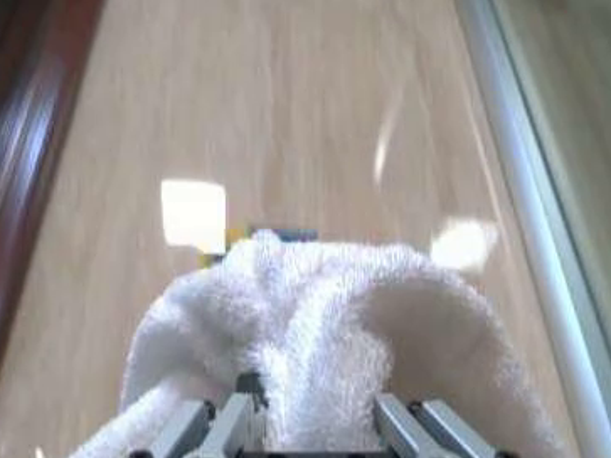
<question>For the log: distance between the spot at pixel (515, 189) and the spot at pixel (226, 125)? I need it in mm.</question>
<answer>~354 millimeters</answer>
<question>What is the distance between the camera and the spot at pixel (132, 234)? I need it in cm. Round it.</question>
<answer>~56 centimeters</answer>
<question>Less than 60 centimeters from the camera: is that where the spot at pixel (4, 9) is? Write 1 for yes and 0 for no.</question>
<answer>0</answer>
